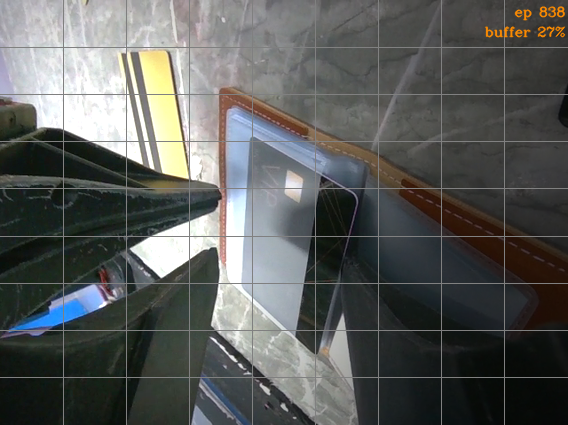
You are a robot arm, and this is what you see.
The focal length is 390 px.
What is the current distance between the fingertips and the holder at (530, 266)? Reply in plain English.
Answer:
The Euclidean distance from the gripper fingertips to the holder at (530, 266) is 84 mm.
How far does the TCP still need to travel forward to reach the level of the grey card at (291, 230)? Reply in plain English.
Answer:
The forward distance from the fingertips along the approach axis to the grey card at (291, 230) is 12 mm.
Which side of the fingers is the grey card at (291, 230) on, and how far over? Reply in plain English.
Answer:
For the fingers to line up with the grey card at (291, 230), the hand should shift 5 mm to the right.
